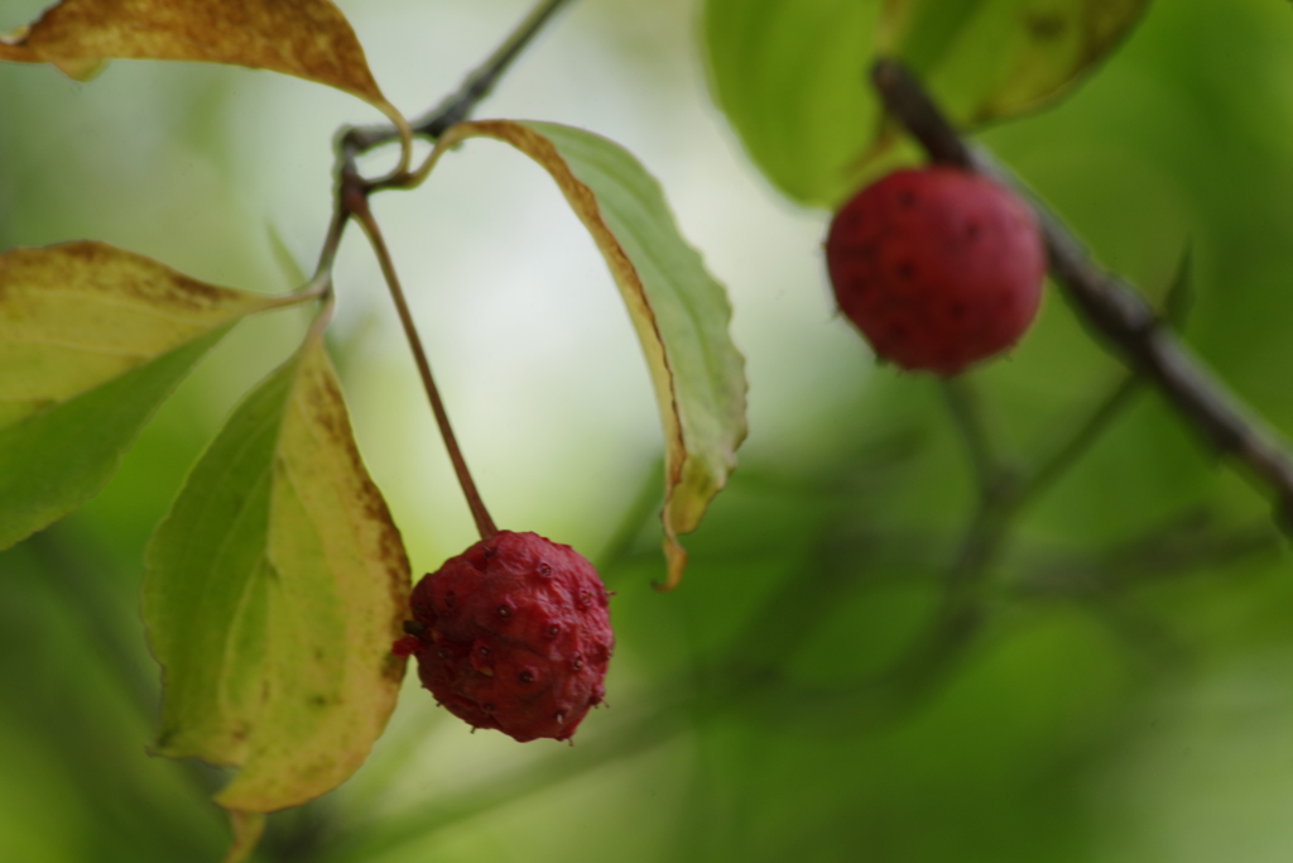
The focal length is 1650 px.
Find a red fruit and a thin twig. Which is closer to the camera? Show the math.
Red fruit: at (937, 268), depth ≈ 17.0 cm
Thin twig: at (422, 363), depth ≈ 14.0 cm
Compare the depths: 14.0 < 17.0
Answer: thin twig
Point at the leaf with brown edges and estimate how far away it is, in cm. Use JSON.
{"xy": [279, 597], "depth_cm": 14.5}
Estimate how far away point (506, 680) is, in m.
0.14
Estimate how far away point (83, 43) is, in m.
0.14
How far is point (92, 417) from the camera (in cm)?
14.0
